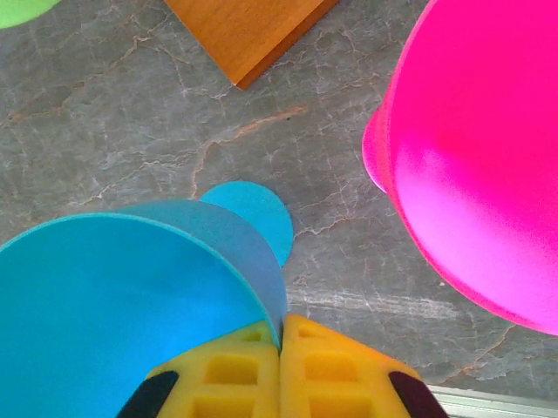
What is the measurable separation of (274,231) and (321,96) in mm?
98

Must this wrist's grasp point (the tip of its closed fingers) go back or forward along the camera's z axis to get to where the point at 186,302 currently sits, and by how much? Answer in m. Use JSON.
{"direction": "forward", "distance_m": 0.055}

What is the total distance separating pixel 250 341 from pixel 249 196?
0.170 m

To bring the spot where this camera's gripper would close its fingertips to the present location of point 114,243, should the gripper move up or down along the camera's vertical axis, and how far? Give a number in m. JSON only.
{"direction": "up", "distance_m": 0.022}

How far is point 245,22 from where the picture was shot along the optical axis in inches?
8.39

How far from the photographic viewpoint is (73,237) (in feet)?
0.342

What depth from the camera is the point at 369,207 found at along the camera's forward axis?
0.234 metres

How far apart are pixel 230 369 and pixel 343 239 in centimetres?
17.7

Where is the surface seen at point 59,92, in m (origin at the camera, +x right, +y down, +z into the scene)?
(-0.176, -0.089, 0.266)

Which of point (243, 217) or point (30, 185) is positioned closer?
point (243, 217)

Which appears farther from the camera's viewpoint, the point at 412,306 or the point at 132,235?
the point at 412,306

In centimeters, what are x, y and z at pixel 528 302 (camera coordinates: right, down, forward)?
(5.7, 2.2, 7.7)

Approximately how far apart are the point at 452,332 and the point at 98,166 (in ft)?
0.952

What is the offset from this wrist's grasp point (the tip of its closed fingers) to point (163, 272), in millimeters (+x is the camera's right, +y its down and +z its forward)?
(-51, -7, 51)

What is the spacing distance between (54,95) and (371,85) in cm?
24.3

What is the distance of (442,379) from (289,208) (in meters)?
0.163

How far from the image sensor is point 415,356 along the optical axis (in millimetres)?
241

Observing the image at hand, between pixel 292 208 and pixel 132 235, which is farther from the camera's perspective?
pixel 292 208

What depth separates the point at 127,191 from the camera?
26.6 centimetres

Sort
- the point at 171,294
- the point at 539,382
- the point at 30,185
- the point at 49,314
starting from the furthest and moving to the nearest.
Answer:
the point at 30,185
the point at 539,382
the point at 171,294
the point at 49,314

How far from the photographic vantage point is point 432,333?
237mm

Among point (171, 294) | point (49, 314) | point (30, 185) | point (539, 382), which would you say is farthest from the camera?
point (30, 185)

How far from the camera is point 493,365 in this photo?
0.232 m

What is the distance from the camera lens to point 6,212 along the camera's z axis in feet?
0.951

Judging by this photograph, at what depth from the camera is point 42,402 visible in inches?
4.05

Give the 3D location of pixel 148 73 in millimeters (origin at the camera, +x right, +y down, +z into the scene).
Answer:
(-99, -98, 250)

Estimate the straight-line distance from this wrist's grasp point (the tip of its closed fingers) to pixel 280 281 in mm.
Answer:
15
